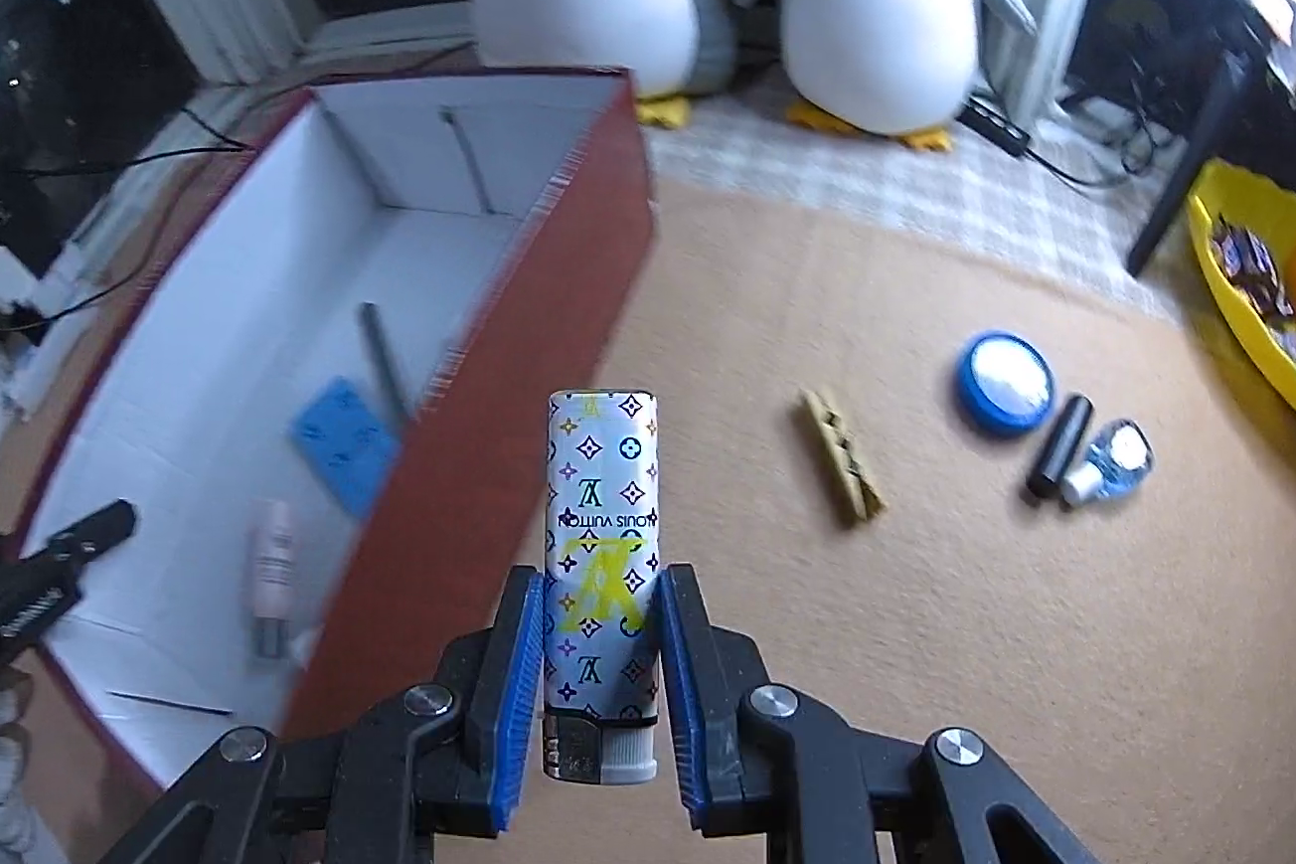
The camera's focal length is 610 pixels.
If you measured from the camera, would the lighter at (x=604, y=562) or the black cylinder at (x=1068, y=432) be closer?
lighter
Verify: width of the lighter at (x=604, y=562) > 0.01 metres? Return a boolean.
True
